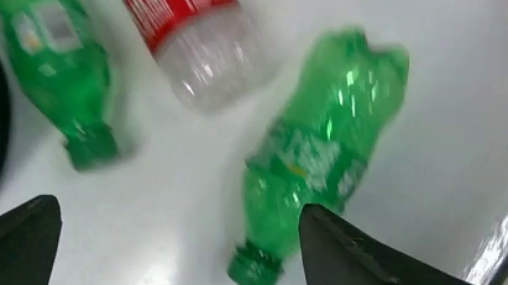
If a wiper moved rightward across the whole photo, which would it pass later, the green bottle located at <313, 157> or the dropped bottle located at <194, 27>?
the green bottle
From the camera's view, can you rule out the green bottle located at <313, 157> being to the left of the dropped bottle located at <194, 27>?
yes
